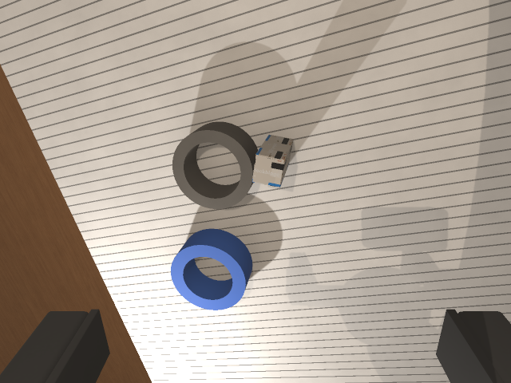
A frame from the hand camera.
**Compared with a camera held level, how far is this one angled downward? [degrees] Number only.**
64

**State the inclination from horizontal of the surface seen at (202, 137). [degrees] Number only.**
0

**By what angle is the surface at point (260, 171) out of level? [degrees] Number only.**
0

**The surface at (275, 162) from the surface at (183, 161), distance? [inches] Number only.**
5.2

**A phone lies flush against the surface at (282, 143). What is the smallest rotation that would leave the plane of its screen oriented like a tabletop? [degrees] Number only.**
90

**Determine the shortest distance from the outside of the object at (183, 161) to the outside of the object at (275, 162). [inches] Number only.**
0.3

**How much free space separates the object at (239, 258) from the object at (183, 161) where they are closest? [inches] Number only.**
2.3

